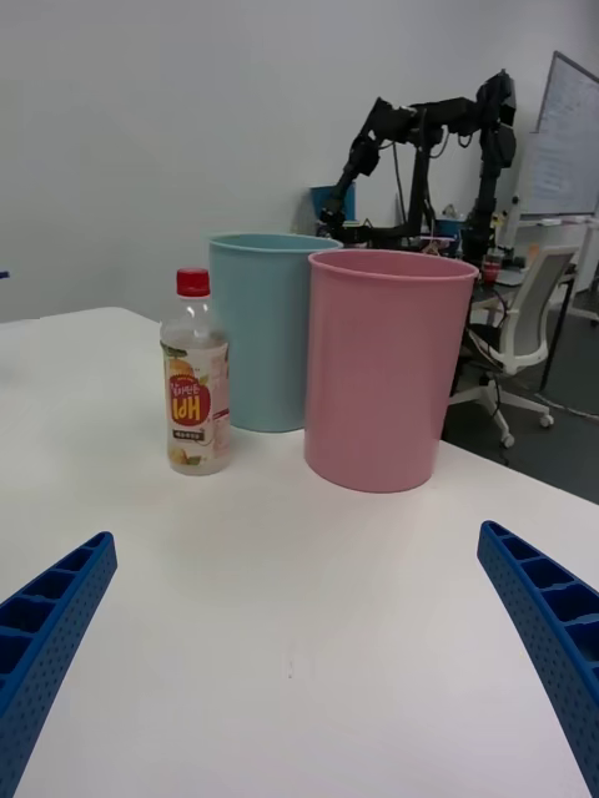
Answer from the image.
* **real length of the bottle near [196, 355]:** 208 mm
* **real length of the pink bin near [383, 350]:** 268 mm
* **closer one (the blue bin near [262, 294], the bottle near [196, 355]):** The bottle
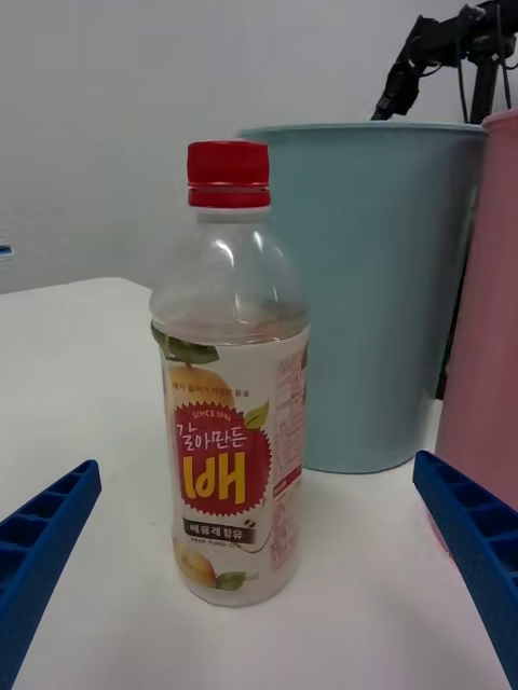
* **closer one (the blue bin near [378, 238], the bottle near [231, 329]):** The bottle
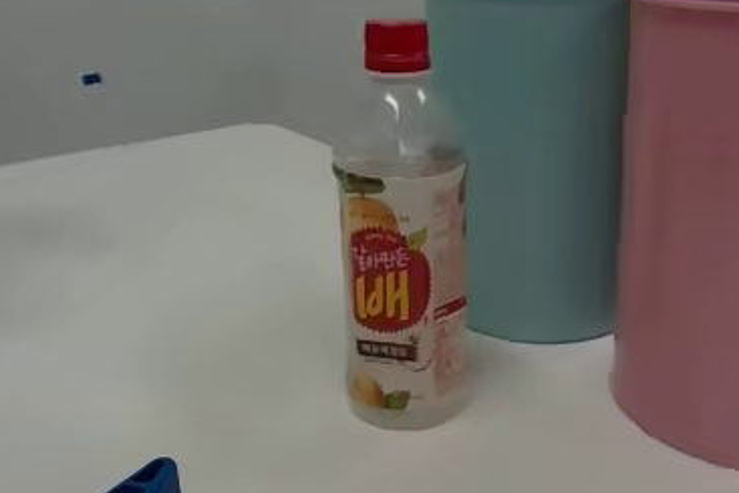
* **closer one (the bottle near [401, 178], the blue bin near [536, 89]):** The bottle
